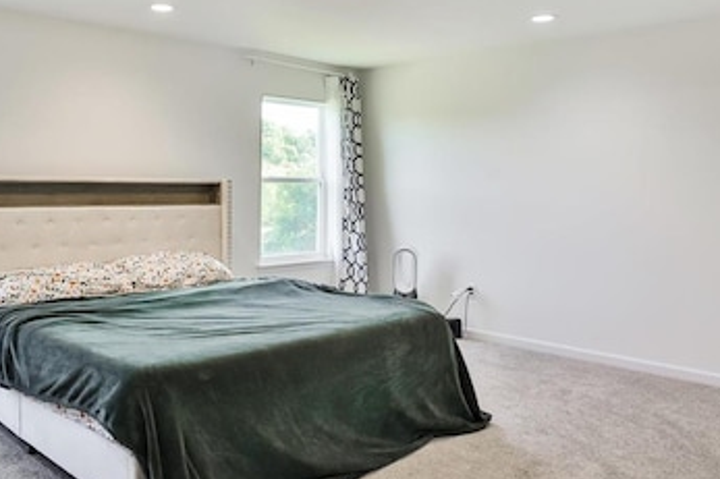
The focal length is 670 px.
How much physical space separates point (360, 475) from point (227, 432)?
73 centimetres

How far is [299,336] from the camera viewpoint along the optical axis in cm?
302

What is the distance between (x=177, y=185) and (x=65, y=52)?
49.6 inches

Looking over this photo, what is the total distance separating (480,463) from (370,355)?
68 cm

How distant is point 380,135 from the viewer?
21.1 feet

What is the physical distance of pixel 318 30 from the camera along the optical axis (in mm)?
4800

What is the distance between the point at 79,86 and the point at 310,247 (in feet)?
8.95

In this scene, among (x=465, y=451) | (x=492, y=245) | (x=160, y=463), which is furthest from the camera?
(x=492, y=245)

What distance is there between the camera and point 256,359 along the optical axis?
2.75m

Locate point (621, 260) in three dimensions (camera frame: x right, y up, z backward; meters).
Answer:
(1.83, -0.13, -5.14)

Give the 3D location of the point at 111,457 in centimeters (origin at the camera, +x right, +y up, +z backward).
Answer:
(-91, -79, -241)

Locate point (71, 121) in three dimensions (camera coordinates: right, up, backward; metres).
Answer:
(-2.01, 0.82, -4.42)

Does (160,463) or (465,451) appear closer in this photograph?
(160,463)

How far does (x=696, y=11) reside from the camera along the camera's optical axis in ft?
14.7

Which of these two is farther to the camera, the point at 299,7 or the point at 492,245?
the point at 492,245

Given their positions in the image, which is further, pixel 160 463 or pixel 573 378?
pixel 573 378

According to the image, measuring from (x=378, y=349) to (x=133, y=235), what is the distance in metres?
2.12

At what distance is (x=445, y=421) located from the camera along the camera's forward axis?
3617 mm

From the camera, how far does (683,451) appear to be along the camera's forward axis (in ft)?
11.8

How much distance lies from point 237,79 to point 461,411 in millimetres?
3247

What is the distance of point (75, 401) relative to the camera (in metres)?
2.51

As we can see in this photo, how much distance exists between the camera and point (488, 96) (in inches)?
224

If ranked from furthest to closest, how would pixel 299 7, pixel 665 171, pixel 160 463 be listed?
pixel 665 171
pixel 299 7
pixel 160 463
